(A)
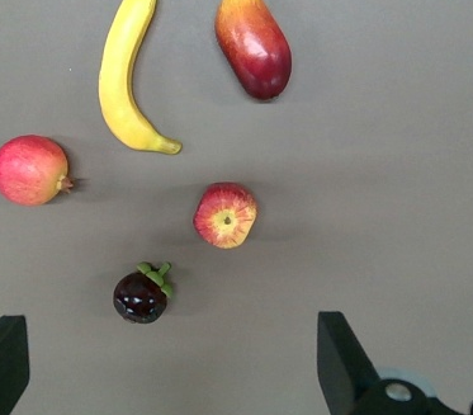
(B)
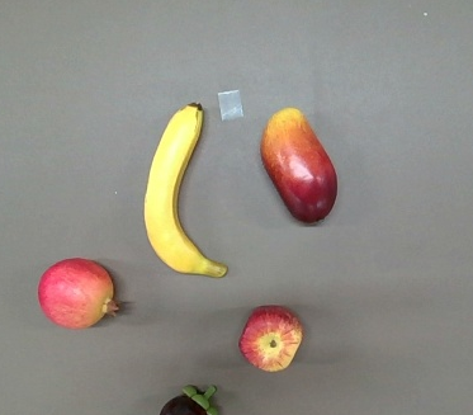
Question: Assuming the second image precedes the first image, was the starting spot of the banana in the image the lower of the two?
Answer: yes

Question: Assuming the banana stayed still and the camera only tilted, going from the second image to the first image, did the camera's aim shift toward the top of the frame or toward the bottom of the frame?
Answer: toward the bottom of the frame

